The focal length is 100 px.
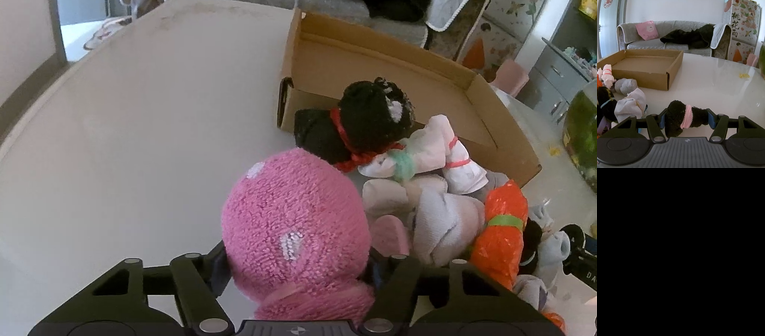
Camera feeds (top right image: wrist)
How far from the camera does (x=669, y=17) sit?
143.9 centimetres

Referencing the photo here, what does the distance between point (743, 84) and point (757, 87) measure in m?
0.074

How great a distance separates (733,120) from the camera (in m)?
0.082

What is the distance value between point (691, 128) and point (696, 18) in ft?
5.787

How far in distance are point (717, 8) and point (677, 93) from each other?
1824mm

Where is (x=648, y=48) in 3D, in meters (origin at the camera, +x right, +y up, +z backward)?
(-0.412, 0.458, -1.129)

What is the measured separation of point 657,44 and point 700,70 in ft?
3.187

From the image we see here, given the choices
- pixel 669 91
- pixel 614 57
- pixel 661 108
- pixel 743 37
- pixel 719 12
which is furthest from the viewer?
pixel 719 12

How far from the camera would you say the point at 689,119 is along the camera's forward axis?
0.110m

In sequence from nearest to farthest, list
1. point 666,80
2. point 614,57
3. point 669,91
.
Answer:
point 666,80, point 669,91, point 614,57

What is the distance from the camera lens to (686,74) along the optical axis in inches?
13.85

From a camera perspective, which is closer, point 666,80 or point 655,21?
point 666,80

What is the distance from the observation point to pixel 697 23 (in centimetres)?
136.7

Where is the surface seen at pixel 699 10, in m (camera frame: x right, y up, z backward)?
(0.298, 1.294, -1.323)

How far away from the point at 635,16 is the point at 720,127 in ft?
7.116

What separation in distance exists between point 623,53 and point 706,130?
0.476 m

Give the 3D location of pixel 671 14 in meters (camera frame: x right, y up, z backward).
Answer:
(-0.187, 1.245, -1.408)

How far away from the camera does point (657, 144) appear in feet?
0.162

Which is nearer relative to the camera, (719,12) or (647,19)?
(719,12)

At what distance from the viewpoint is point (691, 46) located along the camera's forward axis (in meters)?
1.080

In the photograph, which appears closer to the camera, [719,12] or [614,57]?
[614,57]

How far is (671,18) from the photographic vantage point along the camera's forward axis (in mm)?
1445

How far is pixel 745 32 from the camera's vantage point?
38.97 inches
